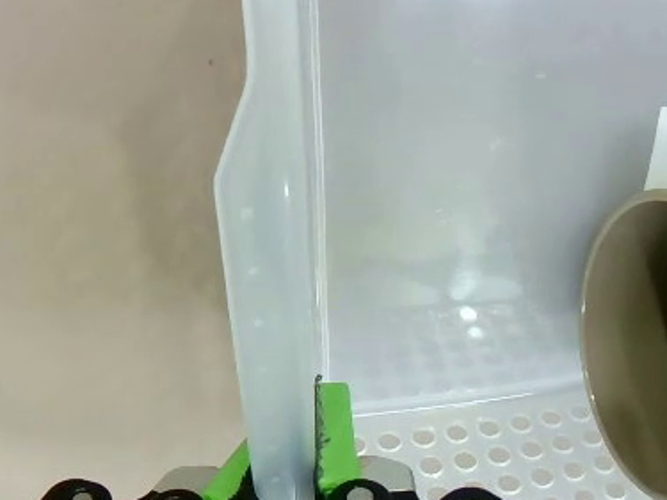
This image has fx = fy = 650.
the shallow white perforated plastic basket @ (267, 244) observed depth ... 0.093 meters
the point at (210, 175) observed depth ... 0.173 meters
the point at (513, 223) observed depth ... 0.191 meters
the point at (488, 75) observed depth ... 0.166 meters
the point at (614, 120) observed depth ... 0.177 meters
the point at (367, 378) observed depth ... 0.217 meters
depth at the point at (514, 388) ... 0.227 meters
